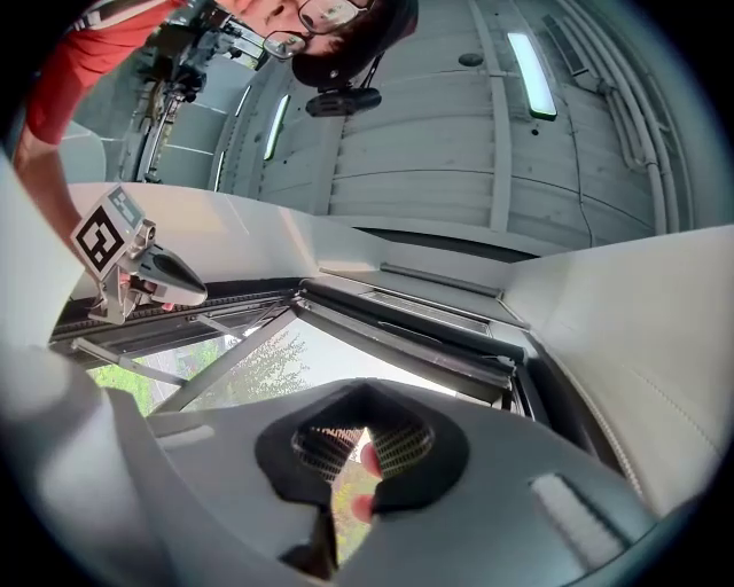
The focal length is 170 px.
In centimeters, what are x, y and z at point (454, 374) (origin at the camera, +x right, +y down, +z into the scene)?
(20.2, 18.2, 34.5)

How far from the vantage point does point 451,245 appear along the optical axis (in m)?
1.093

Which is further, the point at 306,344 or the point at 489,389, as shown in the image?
the point at 306,344

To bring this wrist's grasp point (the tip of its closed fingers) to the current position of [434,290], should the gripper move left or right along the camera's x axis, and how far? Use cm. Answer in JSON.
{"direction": "right", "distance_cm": 34.8}

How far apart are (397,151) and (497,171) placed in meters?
0.921

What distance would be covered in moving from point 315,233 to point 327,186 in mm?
1534

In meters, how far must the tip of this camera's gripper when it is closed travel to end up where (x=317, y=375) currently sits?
0.361

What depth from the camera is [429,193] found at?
4.220 ft

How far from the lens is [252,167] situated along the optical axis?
8.191 feet

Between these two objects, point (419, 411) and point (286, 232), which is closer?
point (419, 411)

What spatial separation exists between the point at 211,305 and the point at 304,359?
28.3cm

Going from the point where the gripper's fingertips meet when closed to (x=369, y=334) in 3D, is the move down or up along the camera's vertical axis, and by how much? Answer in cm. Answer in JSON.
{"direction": "down", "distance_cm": 5.5}

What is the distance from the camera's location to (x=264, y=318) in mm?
520

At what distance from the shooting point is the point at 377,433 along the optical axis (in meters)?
0.091

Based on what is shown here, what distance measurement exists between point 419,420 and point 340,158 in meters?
2.323

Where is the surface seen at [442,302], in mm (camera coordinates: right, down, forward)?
(227, 26, 485)

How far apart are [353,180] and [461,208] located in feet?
3.683

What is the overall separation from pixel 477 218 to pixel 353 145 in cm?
152.9

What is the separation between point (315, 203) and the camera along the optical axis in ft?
5.775

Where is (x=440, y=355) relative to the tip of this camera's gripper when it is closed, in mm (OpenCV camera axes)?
(179, 89, 256)

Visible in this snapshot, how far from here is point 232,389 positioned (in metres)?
0.361

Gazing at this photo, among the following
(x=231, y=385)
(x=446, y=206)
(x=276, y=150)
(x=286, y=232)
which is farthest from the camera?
(x=276, y=150)

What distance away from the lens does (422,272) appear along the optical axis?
41.61 inches

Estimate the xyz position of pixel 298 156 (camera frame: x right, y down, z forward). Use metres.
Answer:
(-0.938, -1.956, 2.031)

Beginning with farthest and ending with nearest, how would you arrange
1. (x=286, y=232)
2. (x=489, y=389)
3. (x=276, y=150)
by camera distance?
(x=276, y=150), (x=286, y=232), (x=489, y=389)

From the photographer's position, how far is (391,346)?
0.421 meters

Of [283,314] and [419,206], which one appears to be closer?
[283,314]
